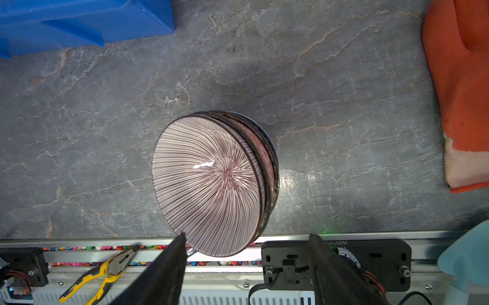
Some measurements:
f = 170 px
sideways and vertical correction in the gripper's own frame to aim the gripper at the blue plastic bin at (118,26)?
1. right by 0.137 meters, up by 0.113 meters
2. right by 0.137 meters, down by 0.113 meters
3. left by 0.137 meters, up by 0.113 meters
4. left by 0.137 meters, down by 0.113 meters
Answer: 3
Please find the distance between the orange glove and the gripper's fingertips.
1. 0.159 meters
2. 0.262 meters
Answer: 2
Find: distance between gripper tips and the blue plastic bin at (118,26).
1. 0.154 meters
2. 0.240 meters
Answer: 2
